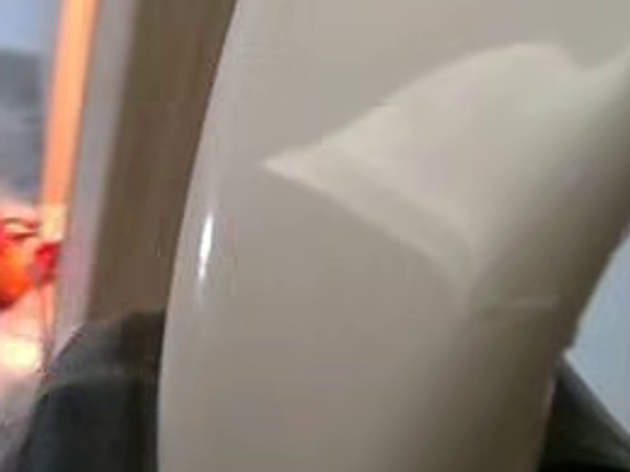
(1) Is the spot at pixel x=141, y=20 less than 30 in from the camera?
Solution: No.
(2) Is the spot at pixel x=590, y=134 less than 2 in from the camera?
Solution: No.
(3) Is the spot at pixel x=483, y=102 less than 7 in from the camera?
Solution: Yes.
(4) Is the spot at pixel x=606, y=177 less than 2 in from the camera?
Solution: No.
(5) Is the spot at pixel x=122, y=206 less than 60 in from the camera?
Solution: Yes.
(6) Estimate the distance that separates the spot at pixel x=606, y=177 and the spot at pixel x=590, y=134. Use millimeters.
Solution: 5 mm.
